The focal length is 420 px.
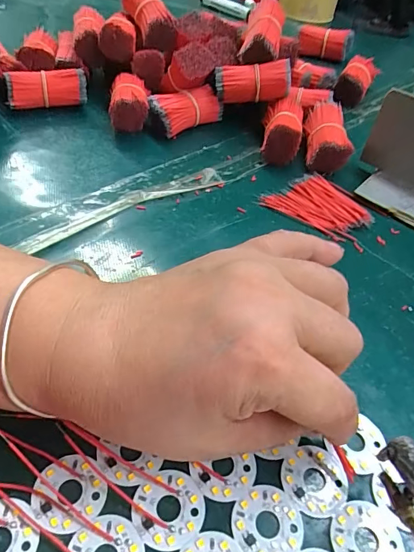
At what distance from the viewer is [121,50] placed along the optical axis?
0.440 m

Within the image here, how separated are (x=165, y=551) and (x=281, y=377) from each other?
0.312 ft

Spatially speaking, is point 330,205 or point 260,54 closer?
point 330,205

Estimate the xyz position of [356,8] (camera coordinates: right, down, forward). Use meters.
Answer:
(0.279, -0.499, 0.783)

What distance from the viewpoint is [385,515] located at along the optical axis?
192mm

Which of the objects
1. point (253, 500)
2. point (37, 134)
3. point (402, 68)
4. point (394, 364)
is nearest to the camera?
point (253, 500)

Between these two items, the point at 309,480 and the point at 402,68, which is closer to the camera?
the point at 309,480

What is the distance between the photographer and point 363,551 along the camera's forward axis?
181 millimetres

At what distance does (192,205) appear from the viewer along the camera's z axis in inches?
13.47

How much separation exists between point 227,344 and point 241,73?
33.0cm

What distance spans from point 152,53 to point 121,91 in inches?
2.96

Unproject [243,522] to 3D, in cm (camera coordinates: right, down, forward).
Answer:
(1.6, 10.8, 18.4)

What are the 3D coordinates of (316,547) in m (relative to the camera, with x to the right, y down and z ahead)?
(0.047, 0.117, 0.180)

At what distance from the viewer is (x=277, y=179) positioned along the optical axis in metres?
0.370

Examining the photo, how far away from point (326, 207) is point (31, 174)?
0.819 ft

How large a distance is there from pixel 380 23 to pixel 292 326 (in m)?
0.736

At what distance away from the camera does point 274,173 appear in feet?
1.238

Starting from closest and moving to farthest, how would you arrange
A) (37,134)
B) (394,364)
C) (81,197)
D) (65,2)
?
(394,364) → (81,197) → (37,134) → (65,2)

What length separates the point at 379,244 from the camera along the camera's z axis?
0.327 meters

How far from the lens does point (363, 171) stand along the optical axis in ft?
1.293

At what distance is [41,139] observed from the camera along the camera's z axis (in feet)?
1.273

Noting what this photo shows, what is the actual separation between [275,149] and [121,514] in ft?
1.030

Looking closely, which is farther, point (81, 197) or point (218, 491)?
point (81, 197)
